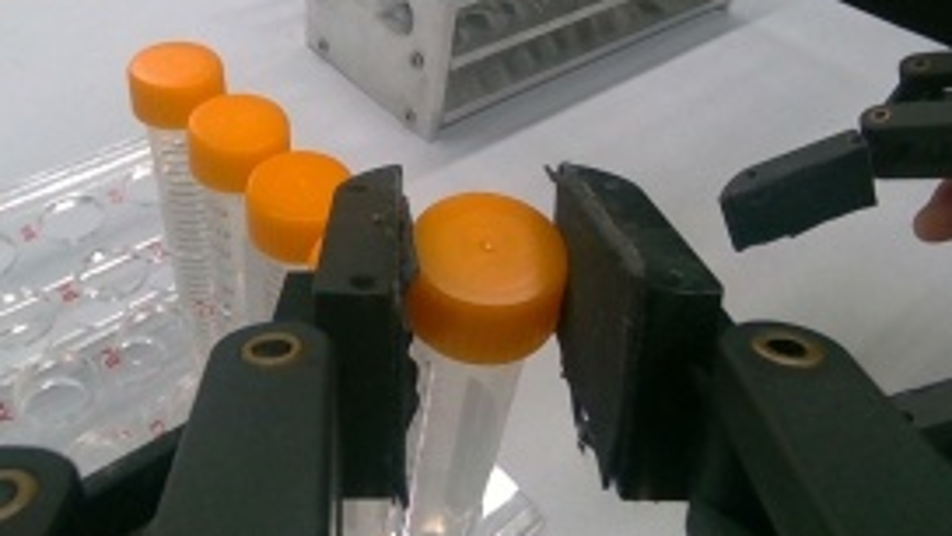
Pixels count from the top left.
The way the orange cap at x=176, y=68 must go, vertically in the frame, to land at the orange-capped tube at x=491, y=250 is down.
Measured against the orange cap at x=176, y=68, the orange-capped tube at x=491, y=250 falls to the right in the image.
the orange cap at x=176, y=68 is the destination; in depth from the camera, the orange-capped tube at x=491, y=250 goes farther
